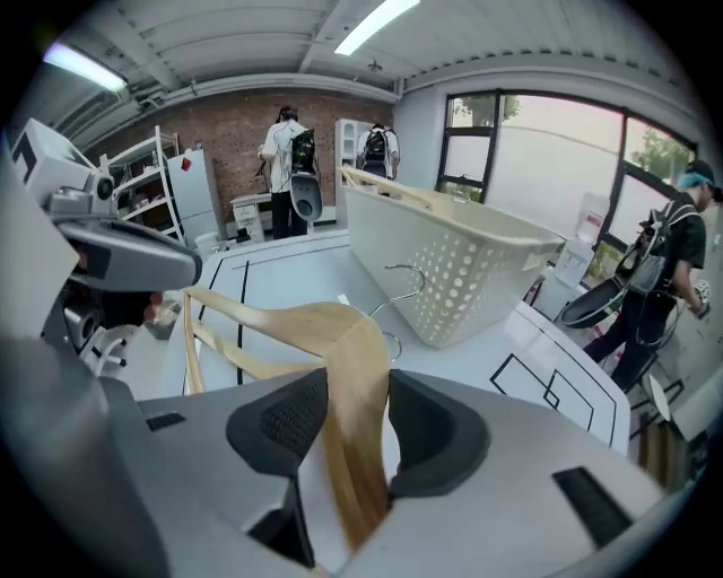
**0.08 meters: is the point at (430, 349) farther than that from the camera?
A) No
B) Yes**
B) Yes

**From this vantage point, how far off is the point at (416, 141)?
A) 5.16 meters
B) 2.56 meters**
B) 2.56 meters

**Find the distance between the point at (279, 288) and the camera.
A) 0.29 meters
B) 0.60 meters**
A) 0.29 meters

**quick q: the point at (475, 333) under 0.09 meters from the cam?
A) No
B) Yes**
A) No

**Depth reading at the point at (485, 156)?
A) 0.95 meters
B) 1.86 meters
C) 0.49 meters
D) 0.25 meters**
B) 1.86 meters

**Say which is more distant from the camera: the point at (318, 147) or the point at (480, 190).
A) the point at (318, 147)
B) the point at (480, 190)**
A) the point at (318, 147)

